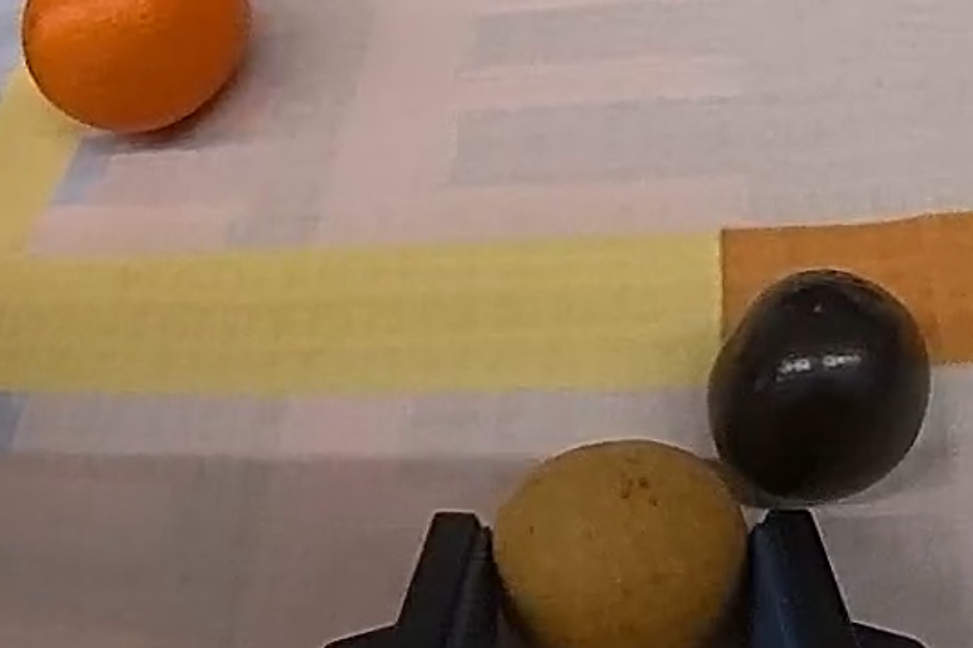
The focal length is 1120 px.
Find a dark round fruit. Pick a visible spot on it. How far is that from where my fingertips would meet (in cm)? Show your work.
Where the fingertips would meet: at (630, 555), depth ≈ 12.9 cm
Dark round fruit: at (819, 383), depth ≈ 11.9 cm
Forward = object depth - fingertip depth = 11.9 - 12.9 = -1.0 cm
Right of the fingertips ≈ 2.0 cm
Down from the fingertips ≈ -2.2 cm
Straight-line distance = √(forward² + right² + down²) = √((-1.0)² + 2.0² + (-2.2)²) = 3.1 cm
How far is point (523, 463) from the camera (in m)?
0.140
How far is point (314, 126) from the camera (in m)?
0.180
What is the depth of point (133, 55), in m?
0.163
